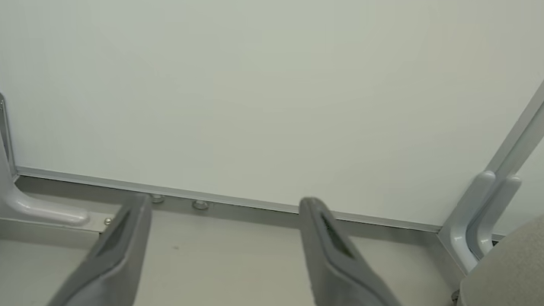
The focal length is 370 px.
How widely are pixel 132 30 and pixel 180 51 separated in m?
0.084

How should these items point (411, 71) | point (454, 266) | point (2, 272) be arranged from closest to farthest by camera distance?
point (2, 272) < point (411, 71) < point (454, 266)

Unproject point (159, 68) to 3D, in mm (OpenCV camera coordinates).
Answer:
(-197, -150, 655)

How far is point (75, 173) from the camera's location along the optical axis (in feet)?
2.368

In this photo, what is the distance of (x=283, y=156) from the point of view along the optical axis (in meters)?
0.769

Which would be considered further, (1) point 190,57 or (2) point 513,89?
(2) point 513,89

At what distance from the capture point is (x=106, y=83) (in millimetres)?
651

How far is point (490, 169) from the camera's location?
854mm

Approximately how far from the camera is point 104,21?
23.93 inches

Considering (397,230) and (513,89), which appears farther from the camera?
(397,230)

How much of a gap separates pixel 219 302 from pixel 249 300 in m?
0.060

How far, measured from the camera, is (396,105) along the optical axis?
0.753 metres

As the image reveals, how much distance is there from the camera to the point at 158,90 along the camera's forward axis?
2.204ft

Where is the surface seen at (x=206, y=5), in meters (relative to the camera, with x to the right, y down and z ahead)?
(-0.106, -0.235, 0.624)

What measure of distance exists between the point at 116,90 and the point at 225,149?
0.233m

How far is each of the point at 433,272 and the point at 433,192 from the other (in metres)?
0.193

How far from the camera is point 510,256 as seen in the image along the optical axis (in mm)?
598

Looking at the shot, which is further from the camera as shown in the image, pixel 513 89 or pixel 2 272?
pixel 513 89

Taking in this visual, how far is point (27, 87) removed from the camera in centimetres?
63.1

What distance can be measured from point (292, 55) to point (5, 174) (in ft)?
1.751

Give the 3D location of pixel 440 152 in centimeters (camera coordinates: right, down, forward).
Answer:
(34.1, 0.3, 81.7)

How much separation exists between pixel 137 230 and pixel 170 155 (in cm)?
66.4

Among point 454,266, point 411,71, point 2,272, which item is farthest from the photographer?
point 454,266
